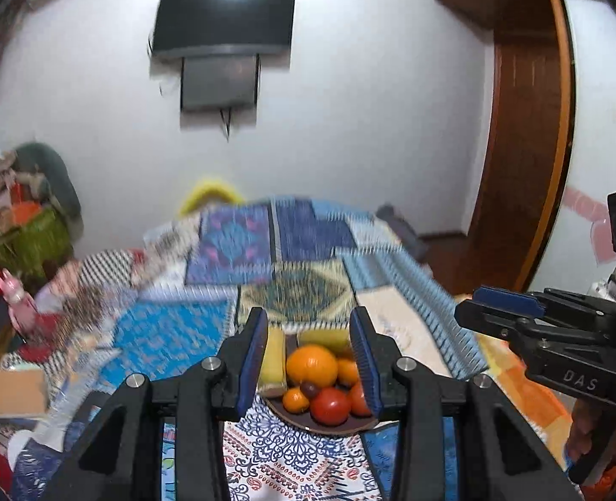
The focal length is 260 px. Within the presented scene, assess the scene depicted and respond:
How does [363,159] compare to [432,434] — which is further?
[363,159]

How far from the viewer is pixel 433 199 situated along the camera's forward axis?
6.324 ft

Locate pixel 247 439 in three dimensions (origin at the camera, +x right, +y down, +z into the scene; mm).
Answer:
(-71, 222, 244)

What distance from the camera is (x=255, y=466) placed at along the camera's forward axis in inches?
8.39

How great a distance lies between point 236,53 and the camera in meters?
1.003

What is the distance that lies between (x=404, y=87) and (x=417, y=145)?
429 mm

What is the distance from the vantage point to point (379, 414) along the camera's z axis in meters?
0.064

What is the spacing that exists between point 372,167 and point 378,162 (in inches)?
2.27

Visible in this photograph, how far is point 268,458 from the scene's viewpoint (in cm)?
22.6

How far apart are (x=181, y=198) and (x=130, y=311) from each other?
1.048m

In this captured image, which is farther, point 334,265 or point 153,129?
point 153,129

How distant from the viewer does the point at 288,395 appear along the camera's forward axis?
0.279m

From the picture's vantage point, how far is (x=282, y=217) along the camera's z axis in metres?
0.725

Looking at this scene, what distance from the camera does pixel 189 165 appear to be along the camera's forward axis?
1.276 meters

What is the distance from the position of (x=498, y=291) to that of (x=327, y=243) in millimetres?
523

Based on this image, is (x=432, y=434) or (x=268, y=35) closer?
(x=432, y=434)

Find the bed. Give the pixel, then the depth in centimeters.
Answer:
(182, 335), 39.8 centimeters

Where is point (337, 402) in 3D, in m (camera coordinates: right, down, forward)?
(0.034, 0.175, 0.265)
